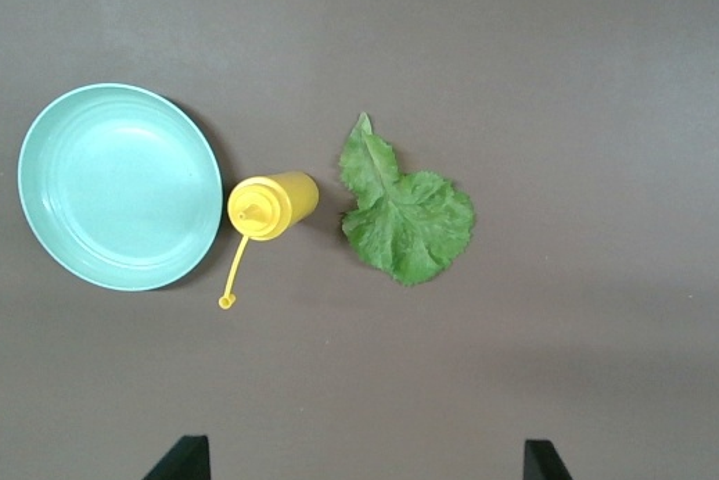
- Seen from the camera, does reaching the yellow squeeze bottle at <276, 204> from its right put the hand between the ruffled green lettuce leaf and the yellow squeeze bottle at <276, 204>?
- yes
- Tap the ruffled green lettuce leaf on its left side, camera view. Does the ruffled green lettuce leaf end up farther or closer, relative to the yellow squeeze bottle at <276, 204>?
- farther
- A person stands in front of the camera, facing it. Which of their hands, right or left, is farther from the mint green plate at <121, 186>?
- left
